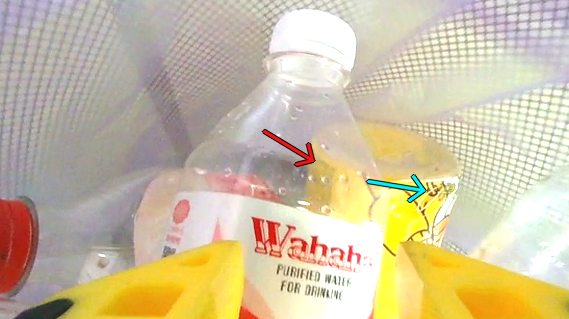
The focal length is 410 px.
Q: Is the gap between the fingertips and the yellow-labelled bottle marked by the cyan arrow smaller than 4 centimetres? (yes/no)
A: no
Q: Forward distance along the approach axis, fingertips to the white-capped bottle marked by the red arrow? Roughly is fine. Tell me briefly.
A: Approximately 3 centimetres.
